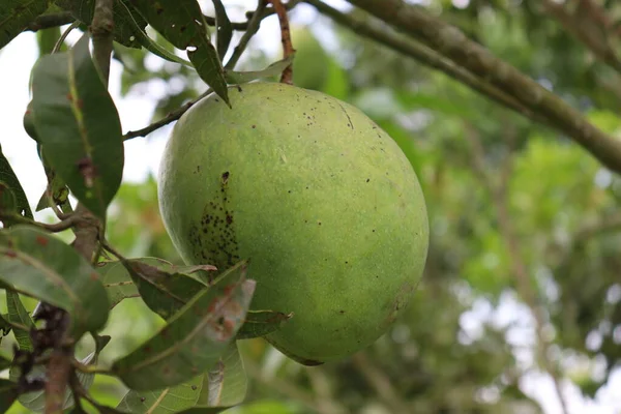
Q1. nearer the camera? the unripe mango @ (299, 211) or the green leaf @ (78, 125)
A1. The closer one is the green leaf.

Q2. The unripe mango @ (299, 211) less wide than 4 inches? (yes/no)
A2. no

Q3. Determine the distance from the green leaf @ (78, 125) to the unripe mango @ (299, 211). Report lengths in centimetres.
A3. About 12 centimetres.

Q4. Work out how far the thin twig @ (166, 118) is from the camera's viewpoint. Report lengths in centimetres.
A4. It's roughly 51 centimetres from the lens.

